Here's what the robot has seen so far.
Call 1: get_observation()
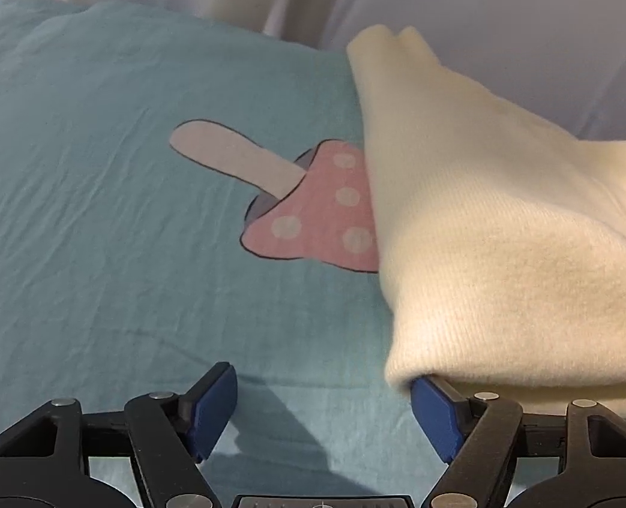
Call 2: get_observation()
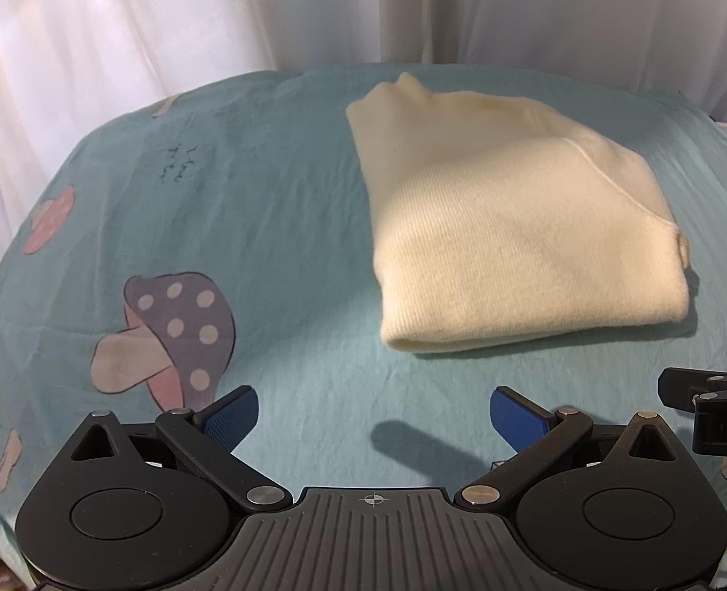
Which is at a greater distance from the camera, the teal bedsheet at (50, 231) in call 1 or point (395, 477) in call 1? The teal bedsheet at (50, 231) in call 1 is the more distant one.
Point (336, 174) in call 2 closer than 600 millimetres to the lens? yes
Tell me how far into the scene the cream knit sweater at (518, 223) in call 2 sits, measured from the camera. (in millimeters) The cream knit sweater at (518, 223) in call 2 sits about 189 millimetres away.
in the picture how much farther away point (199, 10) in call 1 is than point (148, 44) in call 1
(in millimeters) Roughly 81 millimetres farther from the camera.
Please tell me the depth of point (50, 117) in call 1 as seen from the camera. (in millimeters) 230 millimetres.
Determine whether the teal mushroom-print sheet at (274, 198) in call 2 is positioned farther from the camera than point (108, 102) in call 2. no
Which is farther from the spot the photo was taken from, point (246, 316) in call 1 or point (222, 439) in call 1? My answer is point (246, 316) in call 1.
